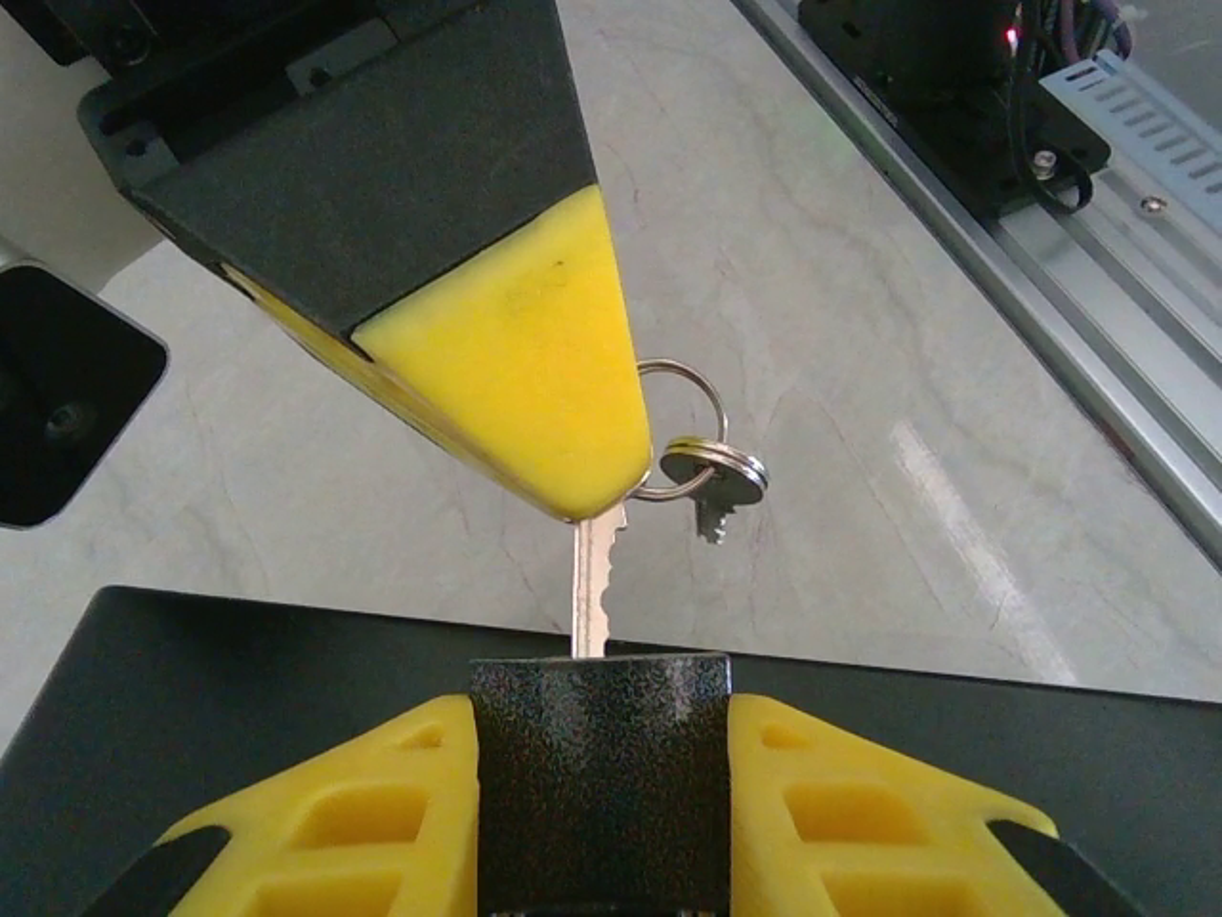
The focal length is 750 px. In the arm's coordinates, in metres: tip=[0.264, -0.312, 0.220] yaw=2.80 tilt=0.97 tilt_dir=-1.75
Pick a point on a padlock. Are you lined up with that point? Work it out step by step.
Padlock: pixel (602, 784)
Where the gripper would land if lowered vertically: (606, 744)
Gap right in the image: about 0.001 m
Gap up in the image: about -0.005 m
Image right, in the arm's axes = (cos(yaw), sin(yaw)) = (cos(2.80), sin(2.80)) = (-0.942, 0.335)
Image up, in the arm's axes = (-sin(yaw), cos(yaw)) = (-0.335, -0.942)
Move = gap right * image right + gap up * image up = 0.001 * (-0.942, 0.335) + (-0.005) * (-0.335, -0.942) = (0.001, 0.005) m
Goal = tip + move = (0.264, -0.312) + (0.001, 0.005) = (0.265, -0.307) m
Distance to move = sqrt(0.001^2 + 0.005^2) = 0.005 m
Lined up (within 0.02 m)? 0.005 < 0.02, so yes
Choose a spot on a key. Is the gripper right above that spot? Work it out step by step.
Key: pixel (594, 583)
Where the gripper would land if lowered vertically: (606, 744)
Gap right in the image: about 0.000 m
Gap up in the image: about 0.019 m
Image right, in the arm's axes = (cos(yaw), sin(yaw)) = (cos(2.80), sin(2.80)) = (-0.942, 0.335)
Image up, in the arm's axes = (-sin(yaw), cos(yaw)) = (-0.335, -0.942)
Move = gap right * image right + gap up * image up = 0.000 * (-0.942, 0.335) + 0.019 * (-0.335, -0.942) = (-0.006, -0.018) m
Goal = tip + move = (0.264, -0.312) + (-0.006, -0.018) = (0.258, -0.330) m
Distance to move = sqrt((-0.006)^2 + (-0.018)^2) = 0.019 m
Lined up (within 0.02 m)? 0.019 < 0.02, so yes
